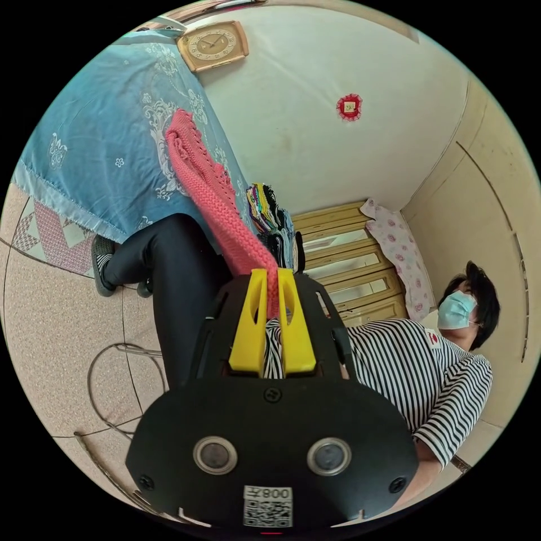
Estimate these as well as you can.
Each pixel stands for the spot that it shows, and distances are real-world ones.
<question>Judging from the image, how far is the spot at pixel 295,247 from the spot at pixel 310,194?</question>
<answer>Straight line: 3.5 feet.</answer>
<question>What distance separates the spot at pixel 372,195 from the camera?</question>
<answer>It's roughly 7.0 feet from the lens.</answer>
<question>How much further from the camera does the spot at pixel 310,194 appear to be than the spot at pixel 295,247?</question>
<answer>Just about 1.8 feet.</answer>
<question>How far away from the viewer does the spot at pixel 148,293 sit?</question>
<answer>Somewhere near 2.5 feet.</answer>
